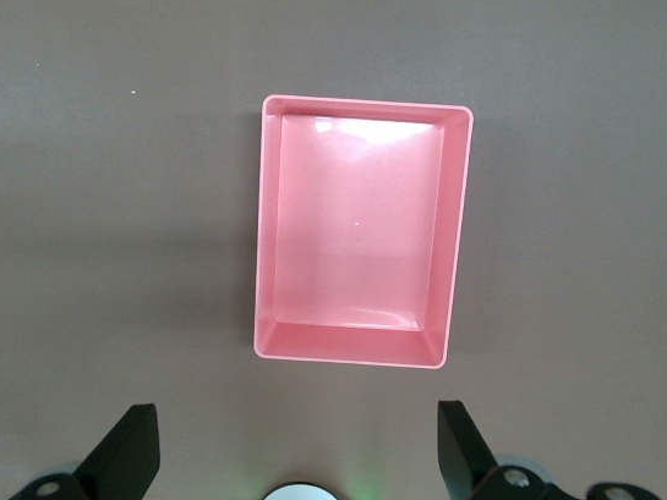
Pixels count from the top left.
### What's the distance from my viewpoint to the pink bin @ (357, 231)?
664 mm

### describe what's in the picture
An empty pink rectangular bin sits on a plain grey surface, with two black gripper fingers and part of a round white object at the bottom edge.

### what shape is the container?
rectangular with rounded corners

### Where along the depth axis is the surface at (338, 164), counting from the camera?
644 mm

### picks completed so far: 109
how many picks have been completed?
109 picks

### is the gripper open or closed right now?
The gripper is open, with its two black fingers spread well apart.

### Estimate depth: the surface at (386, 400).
719 mm

